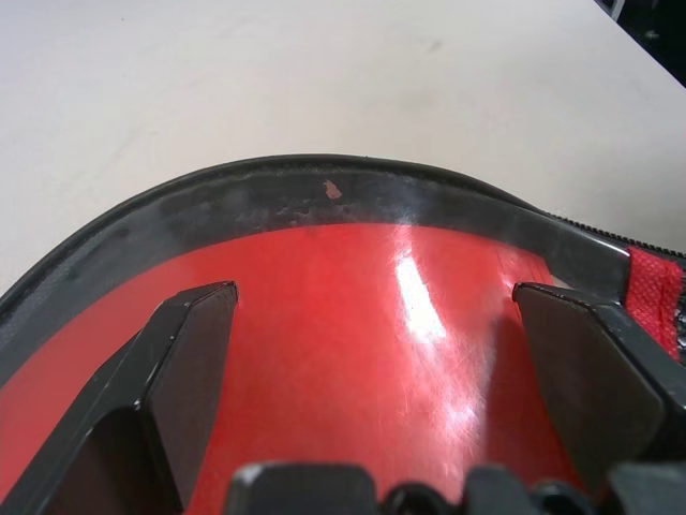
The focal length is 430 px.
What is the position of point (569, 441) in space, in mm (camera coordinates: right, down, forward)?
(42, 36, 81)

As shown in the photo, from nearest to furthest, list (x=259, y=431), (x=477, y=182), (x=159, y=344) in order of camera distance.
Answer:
(x=159, y=344), (x=259, y=431), (x=477, y=182)

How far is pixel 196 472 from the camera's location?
0.238 ft

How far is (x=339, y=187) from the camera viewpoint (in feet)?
0.46

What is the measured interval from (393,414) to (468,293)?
39 mm

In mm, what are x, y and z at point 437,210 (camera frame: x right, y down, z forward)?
(28, -14, 134)

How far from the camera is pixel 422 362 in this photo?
0.337 feet

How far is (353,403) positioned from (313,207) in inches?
2.51

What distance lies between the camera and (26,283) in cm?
12.0

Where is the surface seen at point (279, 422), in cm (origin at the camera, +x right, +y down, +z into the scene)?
(-1.6, 3.8, 9.6)

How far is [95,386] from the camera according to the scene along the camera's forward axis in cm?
6.1

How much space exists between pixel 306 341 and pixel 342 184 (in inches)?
2.27

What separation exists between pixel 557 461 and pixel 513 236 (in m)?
0.06

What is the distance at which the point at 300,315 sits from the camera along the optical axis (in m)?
0.11

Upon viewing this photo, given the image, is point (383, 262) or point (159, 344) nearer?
point (159, 344)

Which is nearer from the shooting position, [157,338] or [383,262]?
[157,338]

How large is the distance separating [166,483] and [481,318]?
79 mm

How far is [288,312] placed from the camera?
0.371ft

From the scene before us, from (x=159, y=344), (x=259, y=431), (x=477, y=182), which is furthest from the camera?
(x=477, y=182)

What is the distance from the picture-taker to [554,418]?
0.09 metres

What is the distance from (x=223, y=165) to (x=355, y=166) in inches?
1.78

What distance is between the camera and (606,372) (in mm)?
69
